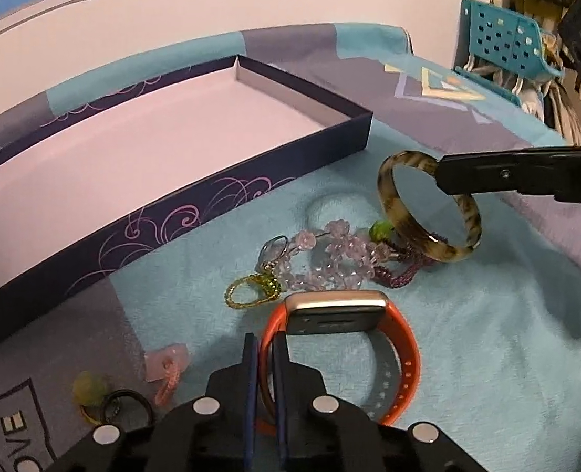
Q: Depth to the green bead at pixel column 90, row 389, please. Use centimetres.
A: about 10 cm
Q: Could you figure out which of the dark blue box lid at pixel column 176, row 231 and the orange watch at pixel column 402, row 341 is farther away?
A: the dark blue box lid
Q: Is point column 15, row 106 in excess of 10 cm from the lens?
A: yes
Q: For point column 26, row 177 and the pink clip at pixel column 170, row 367, which is farther from the camera?
A: point column 26, row 177
